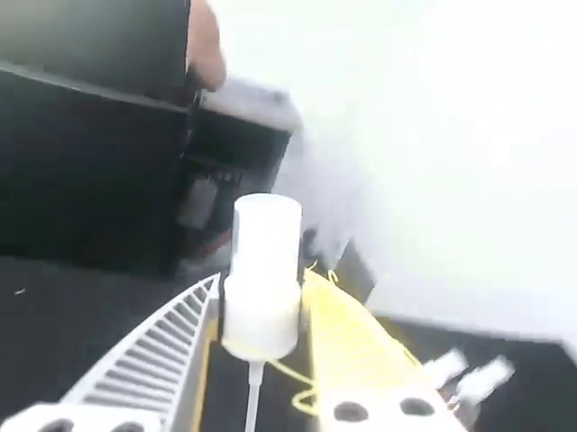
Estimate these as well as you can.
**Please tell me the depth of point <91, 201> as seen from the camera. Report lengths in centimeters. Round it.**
73 cm.

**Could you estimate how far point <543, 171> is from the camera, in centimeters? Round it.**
79 cm.

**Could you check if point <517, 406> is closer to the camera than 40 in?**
Yes.

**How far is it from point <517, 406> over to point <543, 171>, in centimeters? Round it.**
46 cm.

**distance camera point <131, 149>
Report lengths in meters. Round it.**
0.69 m.

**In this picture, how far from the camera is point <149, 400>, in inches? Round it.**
3 in.

